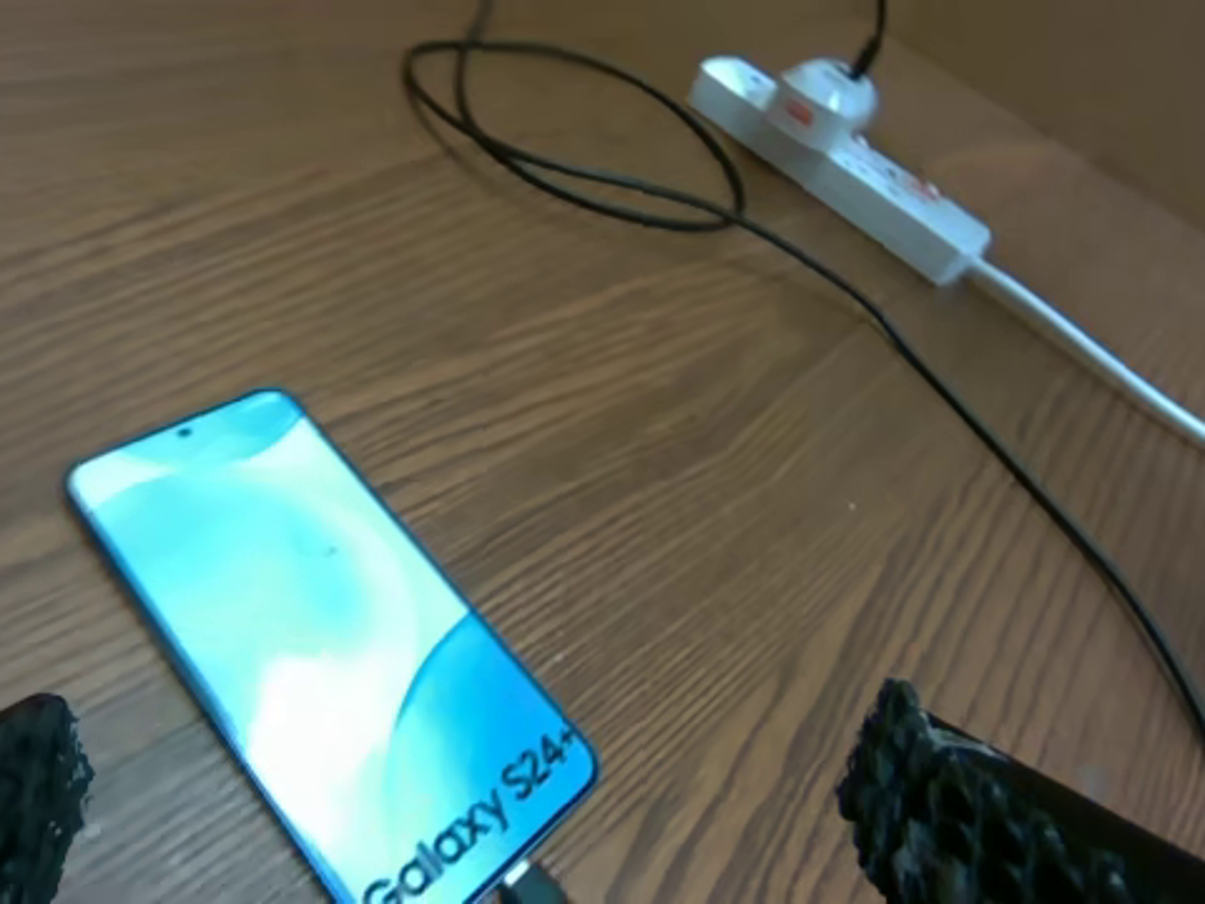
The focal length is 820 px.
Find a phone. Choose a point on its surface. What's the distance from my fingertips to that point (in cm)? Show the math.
Where the fingertips would meet: pixel (475, 743), depth ≈ 9.5 cm
Phone: pixel (412, 752), depth ≈ 20.8 cm
Ahead = object depth - fingertip depth = 20.8 - 9.5 = 11.3 cm
Right of the fingertips ≈ -1.7 cm
Down from the fingertips ≈ 4.2 cm
Total distance = √(ahead² + right² + down²) = √(11.3² + (-1.7)² + 4.2²) = 12.2 cm
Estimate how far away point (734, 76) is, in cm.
52.2
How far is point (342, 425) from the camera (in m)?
0.280
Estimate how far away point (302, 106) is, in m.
0.402
